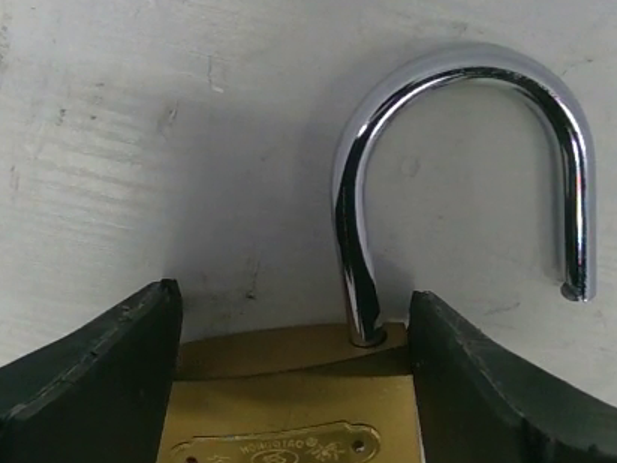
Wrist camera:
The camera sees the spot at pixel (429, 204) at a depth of 142 millimeters.
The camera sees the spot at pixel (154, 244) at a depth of 147 millimeters.
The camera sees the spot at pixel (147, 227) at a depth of 145 millimeters.
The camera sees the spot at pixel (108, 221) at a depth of 145 millimeters.
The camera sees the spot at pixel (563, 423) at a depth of 74 millimeters.
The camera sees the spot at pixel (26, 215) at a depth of 144 millimeters.
